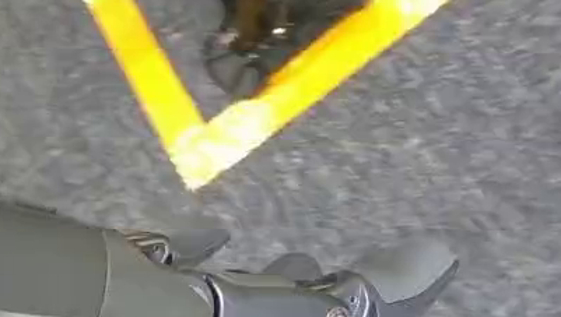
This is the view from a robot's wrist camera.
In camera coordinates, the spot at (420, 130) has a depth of 28 in.
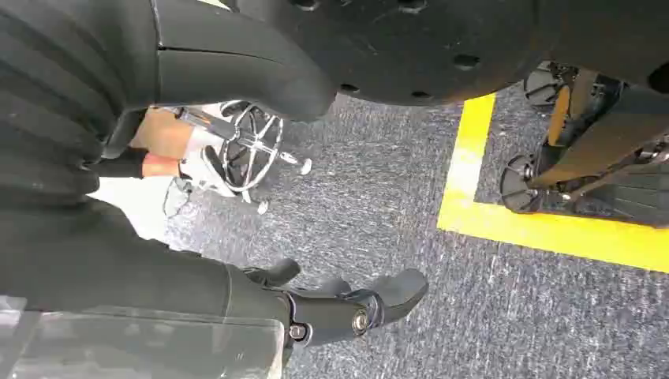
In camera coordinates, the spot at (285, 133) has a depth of 45 in.
